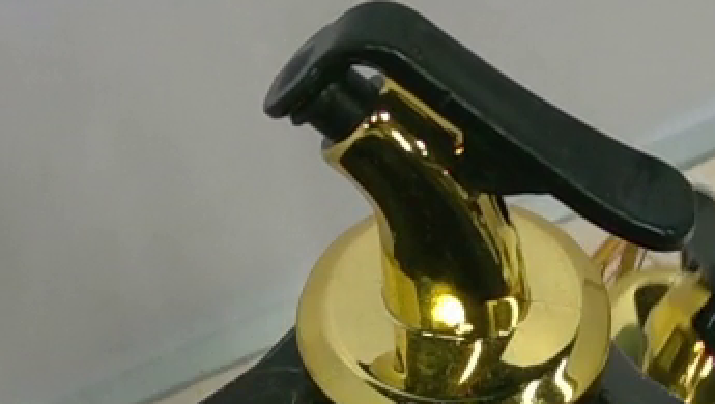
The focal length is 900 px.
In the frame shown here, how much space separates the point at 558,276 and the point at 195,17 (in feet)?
0.963

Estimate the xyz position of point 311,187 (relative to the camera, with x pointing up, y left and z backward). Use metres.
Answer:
(0.008, 0.022, -0.474)

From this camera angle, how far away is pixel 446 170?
0.275 ft

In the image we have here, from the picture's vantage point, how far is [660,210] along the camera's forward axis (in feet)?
0.259

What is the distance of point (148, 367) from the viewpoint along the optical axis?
0.516 m

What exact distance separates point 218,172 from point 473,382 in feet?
1.160

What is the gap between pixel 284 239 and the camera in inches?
19.47

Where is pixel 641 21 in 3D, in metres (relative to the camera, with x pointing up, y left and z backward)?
(0.100, -0.158, -0.484)

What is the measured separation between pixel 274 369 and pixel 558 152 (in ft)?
0.159

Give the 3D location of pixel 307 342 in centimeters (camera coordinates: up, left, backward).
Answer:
(-1.7, 0.6, -10.6)

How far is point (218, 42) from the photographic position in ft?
1.253

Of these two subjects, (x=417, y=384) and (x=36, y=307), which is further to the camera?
(x=36, y=307)

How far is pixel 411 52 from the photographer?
7.7cm

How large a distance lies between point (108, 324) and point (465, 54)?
1.433 feet

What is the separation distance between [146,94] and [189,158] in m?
0.046

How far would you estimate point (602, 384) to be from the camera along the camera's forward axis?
0.102m

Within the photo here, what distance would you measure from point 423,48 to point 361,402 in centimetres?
4.1

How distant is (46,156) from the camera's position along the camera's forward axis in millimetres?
391

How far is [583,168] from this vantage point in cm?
7.9
